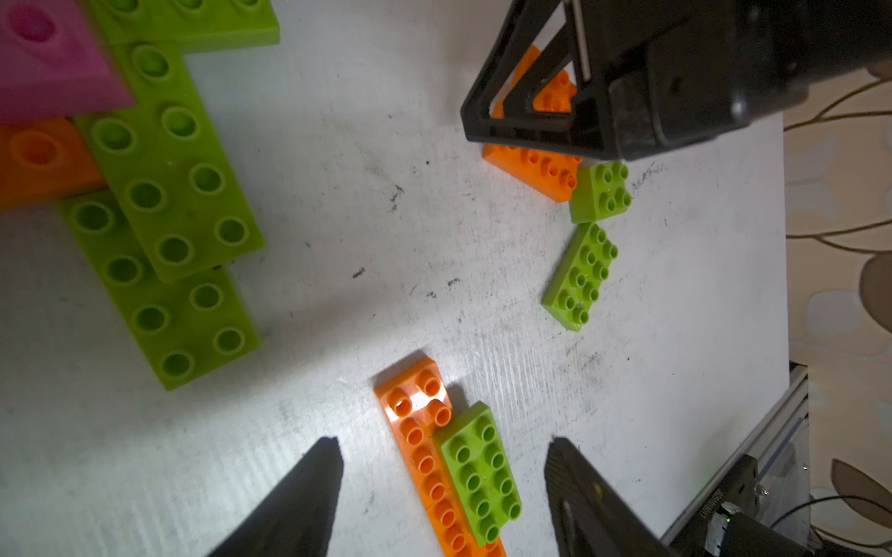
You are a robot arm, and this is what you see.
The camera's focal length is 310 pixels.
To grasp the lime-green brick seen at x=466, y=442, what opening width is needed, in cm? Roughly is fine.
3 centimeters or so.
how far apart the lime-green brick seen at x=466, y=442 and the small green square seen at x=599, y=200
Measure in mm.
Around 152 millimeters.
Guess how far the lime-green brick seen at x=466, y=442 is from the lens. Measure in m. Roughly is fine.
The depth is 0.15 meters.
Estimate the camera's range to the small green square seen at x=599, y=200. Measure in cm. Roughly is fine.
Close to 19 centimeters.
